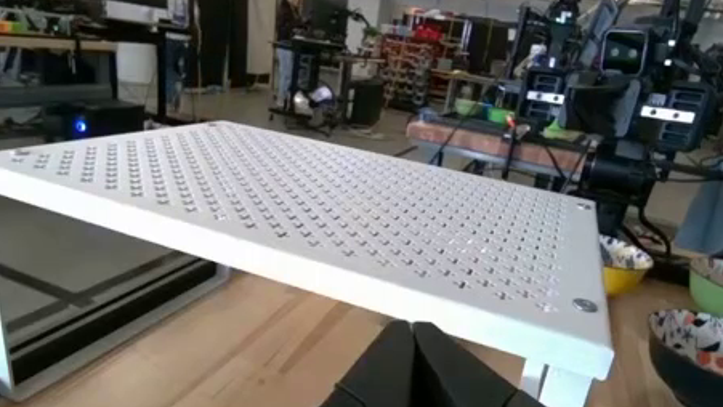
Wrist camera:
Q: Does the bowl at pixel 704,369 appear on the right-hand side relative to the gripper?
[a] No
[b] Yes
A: b
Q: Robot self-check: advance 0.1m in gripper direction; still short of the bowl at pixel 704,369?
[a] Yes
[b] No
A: a
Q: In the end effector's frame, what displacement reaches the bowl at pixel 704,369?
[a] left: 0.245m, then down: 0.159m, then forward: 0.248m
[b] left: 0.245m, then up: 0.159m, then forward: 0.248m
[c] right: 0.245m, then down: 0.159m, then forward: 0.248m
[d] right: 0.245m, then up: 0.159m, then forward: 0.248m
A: c
